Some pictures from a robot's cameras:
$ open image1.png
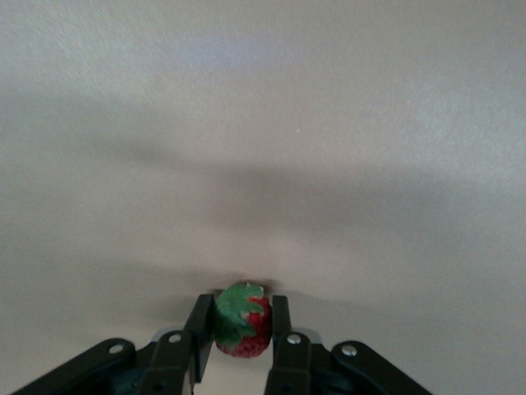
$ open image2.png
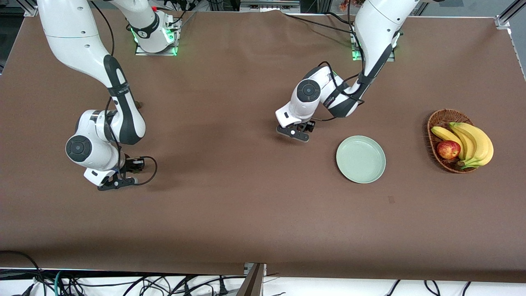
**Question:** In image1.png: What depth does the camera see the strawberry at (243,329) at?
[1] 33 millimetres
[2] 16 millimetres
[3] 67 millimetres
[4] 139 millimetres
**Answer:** 4

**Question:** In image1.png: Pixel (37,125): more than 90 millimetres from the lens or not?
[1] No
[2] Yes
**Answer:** 2

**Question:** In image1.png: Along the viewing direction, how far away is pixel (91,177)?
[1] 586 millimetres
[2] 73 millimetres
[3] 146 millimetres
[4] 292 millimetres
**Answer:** 3

